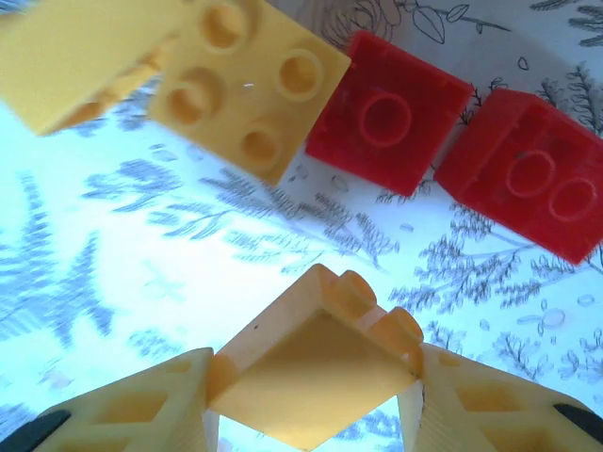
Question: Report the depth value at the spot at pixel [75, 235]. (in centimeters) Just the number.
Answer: 13.0

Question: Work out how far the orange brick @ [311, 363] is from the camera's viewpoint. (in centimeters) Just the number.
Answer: 7.4

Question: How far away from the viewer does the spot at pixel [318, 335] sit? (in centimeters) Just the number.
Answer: 7.0

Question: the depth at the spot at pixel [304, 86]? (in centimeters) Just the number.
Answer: 7.3

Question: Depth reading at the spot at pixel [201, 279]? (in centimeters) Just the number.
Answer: 13.9

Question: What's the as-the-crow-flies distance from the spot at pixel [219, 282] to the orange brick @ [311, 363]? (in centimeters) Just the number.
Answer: 7.4

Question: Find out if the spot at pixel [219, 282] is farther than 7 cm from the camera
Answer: Yes.

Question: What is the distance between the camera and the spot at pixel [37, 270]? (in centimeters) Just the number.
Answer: 13.7

